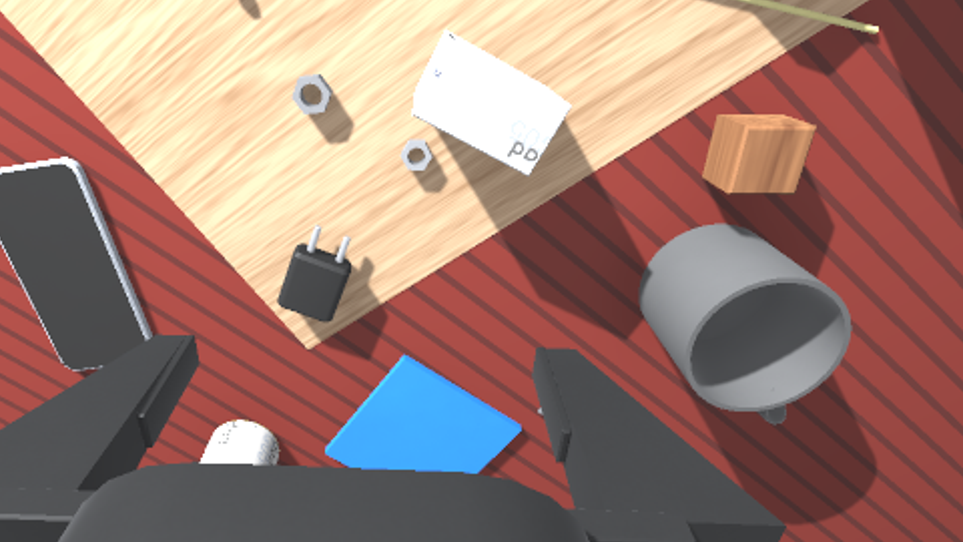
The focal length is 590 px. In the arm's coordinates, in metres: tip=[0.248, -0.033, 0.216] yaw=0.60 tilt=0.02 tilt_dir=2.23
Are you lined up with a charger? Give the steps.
Charger: at (315, 280)
Spot straight below the gripper: (397, 139)
Gap right in the picture ≈ -0.049 m
Gap up in the picture ≈ -0.084 m
Picture right, in the arm's axes = (cos(yaw), sin(yaw)) = (cos(0.60), sin(0.60)) = (0.825, 0.565)
Picture up, in the arm's axes = (-sin(yaw), cos(yaw)) = (-0.565, 0.825)
Move = gap right × picture right + gap up × picture up = -0.049 × (0.825, 0.565) + (-0.084) × (-0.565, 0.825) = (0.007, -0.097) m
Target = tip + move = (0.248, -0.033) + (0.007, -0.097) = (0.255, -0.130) m
Length of the move = √(0.007² + (-0.097)²) = 0.097 m
Lined up (within 0.02 m)? 0.097 ≥ 0.02, so no
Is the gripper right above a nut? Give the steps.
Nut: at (416, 145)
Spot straight below the gripper: (397, 139)
Gap right in the picture ≈ 0.011 m
Gap up in the picture ≈ -0.002 m
Picture right, in the arm's axes = (cos(yaw), sin(yaw)) = (cos(0.60), sin(0.60)) = (0.825, 0.565)
Picture up, in the arm's axes = (-sin(yaw), cos(yaw)) = (-0.565, 0.825)
Move = gap right × picture right + gap up × picture up = 0.011 × (0.825, 0.565) + (-0.002) × (-0.565, 0.825) = (0.010, 0.005) m
Target = tip + move = (0.248, -0.033) + (0.010, 0.005) = (0.258, -0.028) m
Length of the move = √(0.010² + 0.005²) = 0.011 m
Lined up (within 0.02 m)? 0.011 < 0.02, so yes
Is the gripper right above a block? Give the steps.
Block: at (757, 153)
Spot straight below the gripper: (397, 139)
Gap right in the picture ≈ 0.192 m
Gap up in the picture ≈ 0.006 m (measured parallel to the ground, though from here the point appears below the landing spot)
Picture right, in the arm's axes = (cos(yaw), sin(yaw)) = (cos(0.60), sin(0.60)) = (0.825, 0.565)
Picture up, in the arm's axes = (-sin(yaw), cos(yaw)) = (-0.565, 0.825)
Move = gap right × picture right + gap up × picture up = 0.192 × (0.825, 0.565) + 0.006 × (-0.565, 0.825) = (0.155, 0.113) m
Target = tip + move = (0.248, -0.033) + (0.155, 0.113) = (0.403, 0.080) m
Length of the move = √(0.155² + 0.113²) = 0.192 m
Lined up (within 0.02 m)? 0.192 ≥ 0.02, so no
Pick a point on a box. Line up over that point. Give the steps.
Box: at (488, 103)
Spot straight below the gripper: (397, 139)
Gap right in the picture ≈ 0.044 m
Gap up in the picture ≈ 0.032 m
Picture right, in the arm's axes = (cos(yaw), sin(yaw)) = (cos(0.60), sin(0.60)) = (0.825, 0.565)
Picture up, in the arm's axes = (-sin(yaw), cos(yaw)) = (-0.565, 0.825)
Move = gap right × picture right + gap up × picture up = 0.044 × (0.825, 0.565) + 0.032 × (-0.565, 0.825) = (0.018, 0.051) m
Target = tip + move = (0.248, -0.033) + (0.018, 0.051) = (0.266, 0.018) m
Length of the move = √(0.018² + 0.051²) = 0.054 m
Lined up before the move (within 0.02 m)? 0.054 ≥ 0.02, so no
